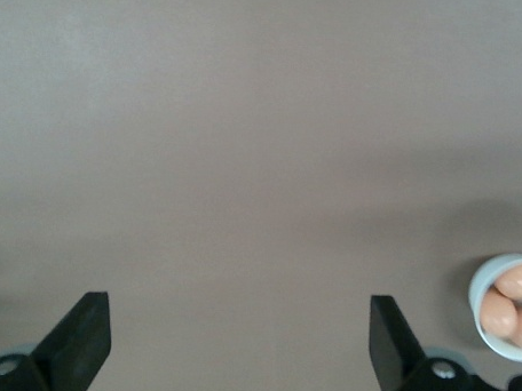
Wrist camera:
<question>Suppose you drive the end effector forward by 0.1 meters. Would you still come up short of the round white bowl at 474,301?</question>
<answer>yep</answer>
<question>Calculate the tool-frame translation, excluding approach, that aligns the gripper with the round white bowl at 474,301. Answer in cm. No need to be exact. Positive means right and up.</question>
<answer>24, -15</answer>
